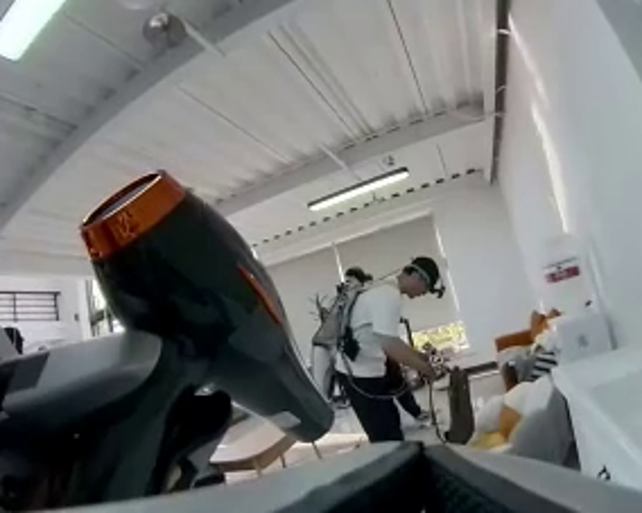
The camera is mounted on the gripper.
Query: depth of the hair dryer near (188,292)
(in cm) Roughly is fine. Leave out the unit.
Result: 19
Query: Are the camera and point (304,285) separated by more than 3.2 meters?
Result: Yes
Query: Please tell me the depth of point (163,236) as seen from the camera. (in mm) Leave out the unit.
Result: 183
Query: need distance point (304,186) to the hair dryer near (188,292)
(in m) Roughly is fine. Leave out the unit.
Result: 3.76
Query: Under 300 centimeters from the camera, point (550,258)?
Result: Yes
